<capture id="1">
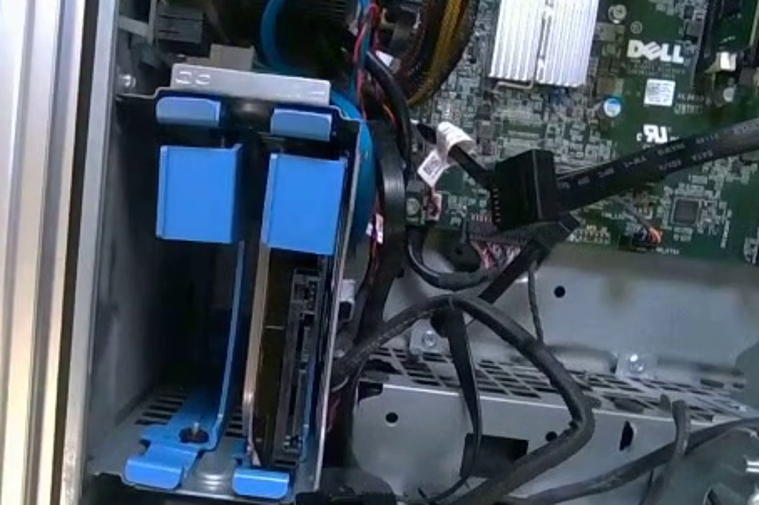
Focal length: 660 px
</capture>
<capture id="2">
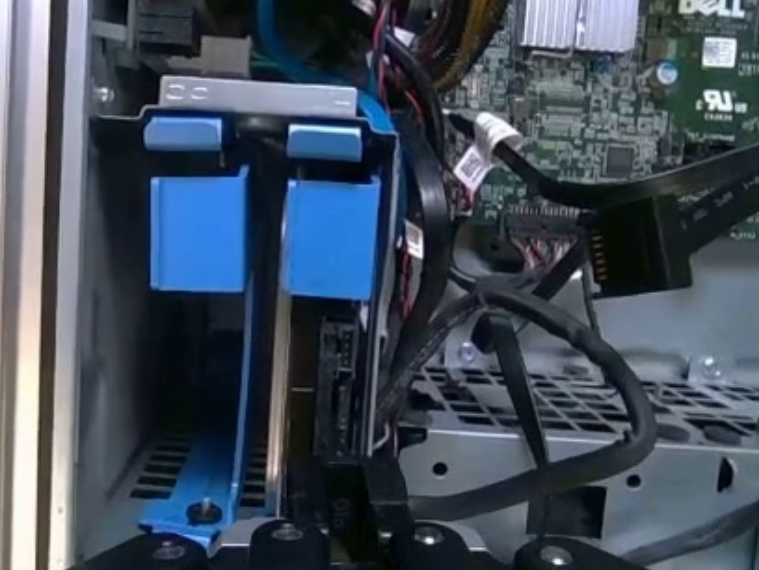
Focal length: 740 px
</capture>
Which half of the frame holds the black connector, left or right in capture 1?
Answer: Right
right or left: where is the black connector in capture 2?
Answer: Right
